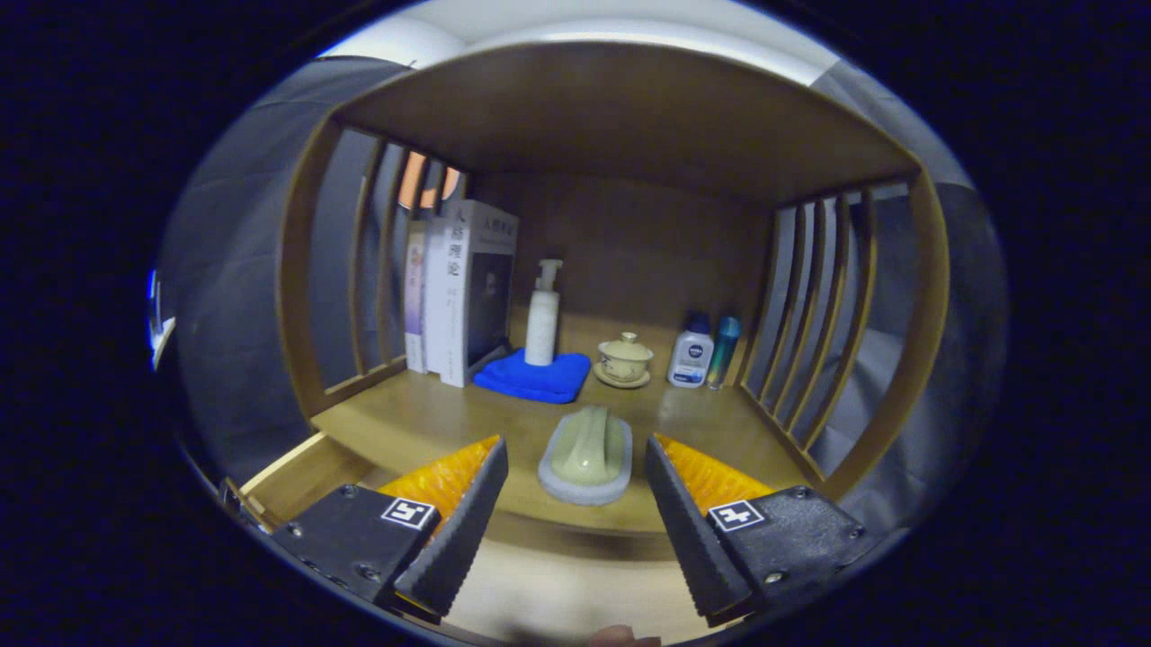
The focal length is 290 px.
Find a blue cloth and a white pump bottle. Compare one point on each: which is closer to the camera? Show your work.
Blue cloth: at (509, 376), depth: about 36.7 cm
White pump bottle: at (545, 297), depth: about 43.3 cm
Depths: 36.7 < 43.3
Closer to the camera: blue cloth
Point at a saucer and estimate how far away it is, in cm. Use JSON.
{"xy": [597, 369], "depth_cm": 44.0}
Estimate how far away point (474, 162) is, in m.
0.354
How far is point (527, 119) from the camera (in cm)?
21.4
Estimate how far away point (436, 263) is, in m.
0.319
